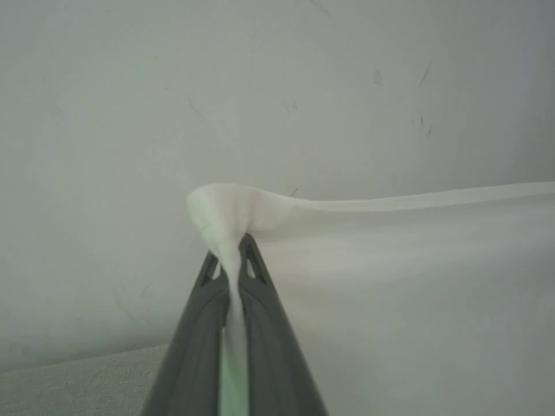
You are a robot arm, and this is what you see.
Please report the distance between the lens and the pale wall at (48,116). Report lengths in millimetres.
235
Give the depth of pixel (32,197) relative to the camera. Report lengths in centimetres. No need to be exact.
27
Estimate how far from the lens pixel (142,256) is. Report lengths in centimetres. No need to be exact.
34
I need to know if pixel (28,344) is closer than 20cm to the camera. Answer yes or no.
no
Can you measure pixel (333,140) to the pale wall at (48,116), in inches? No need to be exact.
11
